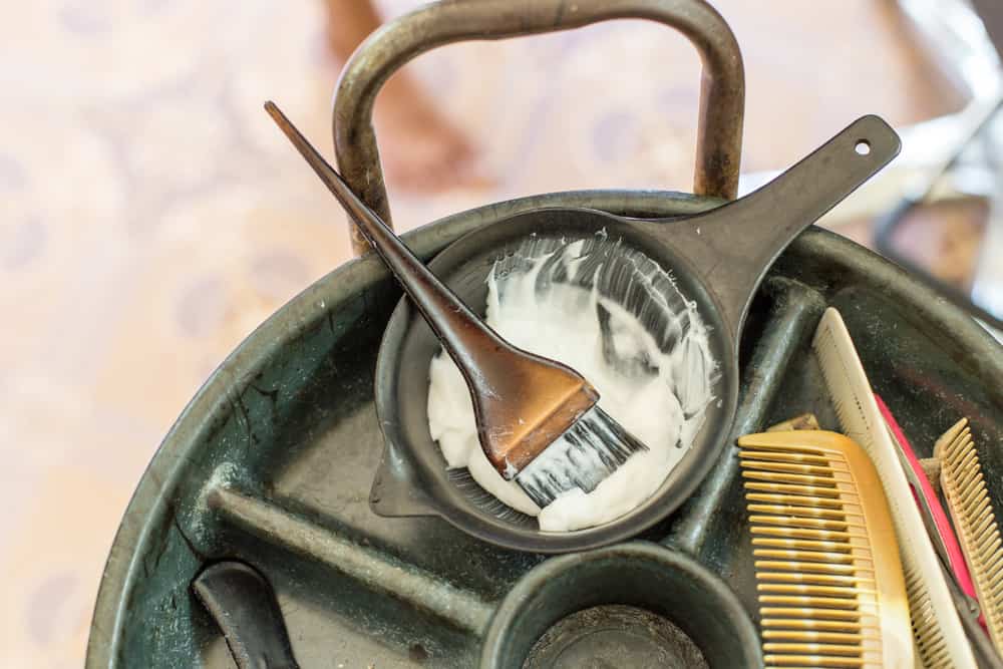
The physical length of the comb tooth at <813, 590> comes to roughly 1.6 inches.
